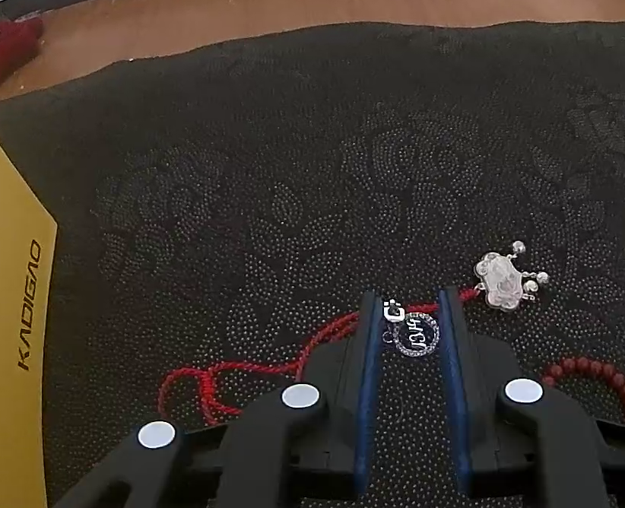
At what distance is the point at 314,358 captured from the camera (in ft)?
0.328

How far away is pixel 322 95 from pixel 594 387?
0.248m

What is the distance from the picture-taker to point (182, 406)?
21.2cm

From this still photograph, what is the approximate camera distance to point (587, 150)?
0.265 meters

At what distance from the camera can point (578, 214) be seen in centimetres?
24.2

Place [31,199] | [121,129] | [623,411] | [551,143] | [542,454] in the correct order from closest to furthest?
1. [542,454]
2. [623,411]
3. [31,199]
4. [551,143]
5. [121,129]

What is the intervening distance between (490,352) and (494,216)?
0.174 meters

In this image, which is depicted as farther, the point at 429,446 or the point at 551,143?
the point at 551,143

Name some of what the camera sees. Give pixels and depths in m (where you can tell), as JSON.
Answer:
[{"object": "red cord", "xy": [207, 383]}, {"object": "black dotted mat", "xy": [327, 167], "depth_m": 0.275}, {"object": "silver lock charm", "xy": [502, 283], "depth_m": 0.224}, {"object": "small round silver pendant", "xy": [416, 332]}]

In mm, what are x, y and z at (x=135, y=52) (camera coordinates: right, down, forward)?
(-484, -497, 1080)

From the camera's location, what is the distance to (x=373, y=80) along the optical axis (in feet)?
1.019

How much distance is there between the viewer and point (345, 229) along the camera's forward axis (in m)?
0.253

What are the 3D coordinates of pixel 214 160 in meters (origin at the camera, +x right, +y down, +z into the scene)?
(-0.062, -0.056, 0.285)

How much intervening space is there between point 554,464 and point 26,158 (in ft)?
1.209

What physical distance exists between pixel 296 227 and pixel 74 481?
0.185 metres

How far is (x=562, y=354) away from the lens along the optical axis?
0.205m

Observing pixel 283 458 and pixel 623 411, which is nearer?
pixel 283 458

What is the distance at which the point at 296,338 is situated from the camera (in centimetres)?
22.5
